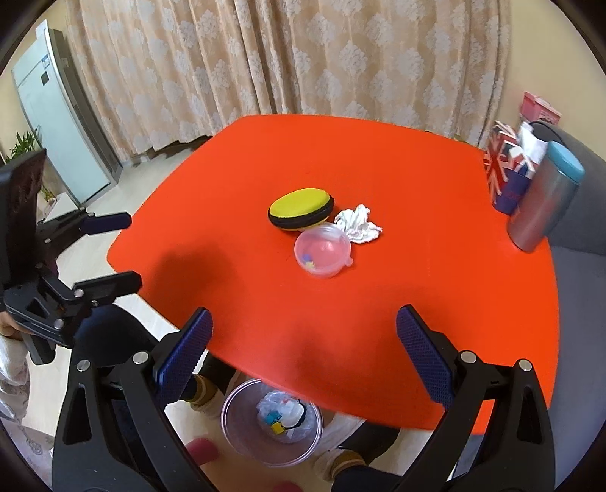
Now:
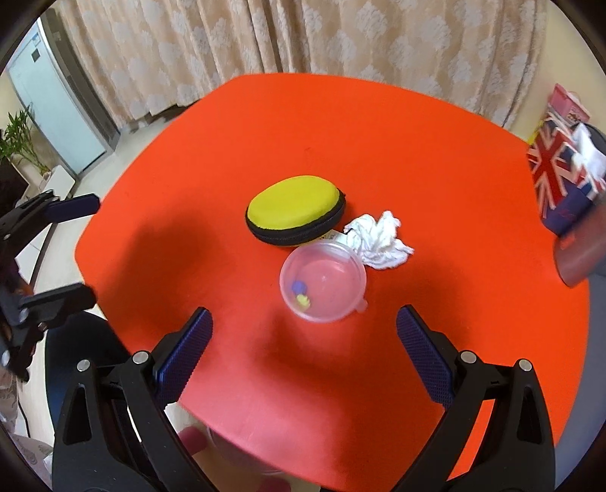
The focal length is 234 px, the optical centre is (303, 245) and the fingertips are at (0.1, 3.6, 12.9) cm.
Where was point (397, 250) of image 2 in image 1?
[371, 229]
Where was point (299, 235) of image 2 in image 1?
[305, 220]
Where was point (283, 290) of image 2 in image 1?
[296, 256]
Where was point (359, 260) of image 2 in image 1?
[345, 234]
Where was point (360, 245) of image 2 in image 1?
[345, 226]
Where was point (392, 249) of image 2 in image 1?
[367, 229]
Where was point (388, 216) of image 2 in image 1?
[361, 207]
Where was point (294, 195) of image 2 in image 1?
[300, 199]
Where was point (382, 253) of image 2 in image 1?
[360, 230]
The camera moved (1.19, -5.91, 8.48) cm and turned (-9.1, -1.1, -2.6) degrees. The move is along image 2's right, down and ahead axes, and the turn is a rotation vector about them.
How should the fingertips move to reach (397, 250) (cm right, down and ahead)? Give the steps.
In image 1: (371, 229)
Lens distortion: small
Without the rotation = (371, 229) rotated by (9.1, 1.1, 2.6) degrees = (379, 194)
Parallax in y = 194 - 250 = -56 px
Pixels from centre = 194 - 245 = -51 px
Depth = (focal length · move down - pixels from centre · move ahead) / parallax = (234 · (-5.91) - (-51) · 8.48) / (-56) = (-1382.94 - (-432.48)) / (-56) = -950.46 / (-56) = 17.0 cm
Right of the camera ≈ 7.3 cm
Down from the camera ≈ 0.4 cm
Offset = (right, down, depth) - fingertips = (7.3, 0.4, 17.0) - (0.1, 3.6, 12.9) = (7.2, -3.2, 4.1) cm
Between the fingers? no
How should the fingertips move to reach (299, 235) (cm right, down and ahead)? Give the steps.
In image 1: (305, 220)
Lens distortion: small
Without the rotation = (305, 220) rotated by (9.1, 1.1, 2.6) degrees = (312, 182)
Parallax in y = 182 - 235 = -53 px
Pixels from centre = 182 - 245 = -63 px
Depth = (focal length · move down - pixels from centre · move ahead) / parallax = (234 · (-5.91) - (-63) · 8.48) / (-53) = (-1382.94 - (-534.24)) / (-53) = -848.7 / (-53) = 16.0 cm
Right of the camera = (x - centre x) · depth / focal length = (299 - 303) · 16.0 / 234 = -0.3 cm
Down from the camera = (y - centre y) · depth / focal length = (235 - 245) · 16.0 / 234 = -0.7 cm
Offset = (right, down, depth) - fingertips = (-0.3, -0.7, 16.0) - (0.1, 3.6, 12.9) = (-0.4, -4.3, 3.1) cm
Between the fingers? no
